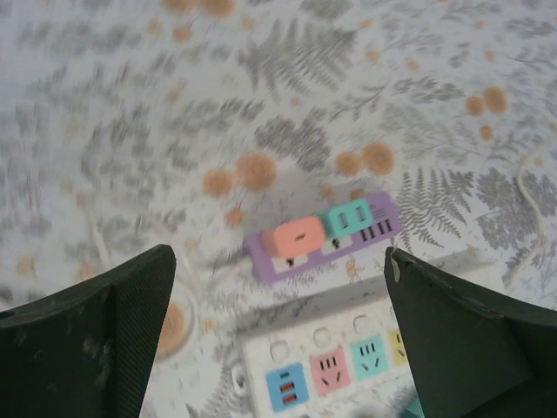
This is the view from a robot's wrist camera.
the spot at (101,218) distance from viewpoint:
11.9 in
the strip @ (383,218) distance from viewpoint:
13.8 in
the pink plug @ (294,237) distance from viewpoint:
10.8 in
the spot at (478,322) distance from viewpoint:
3.0 in
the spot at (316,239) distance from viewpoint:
11.0 in
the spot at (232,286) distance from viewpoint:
12.8 in
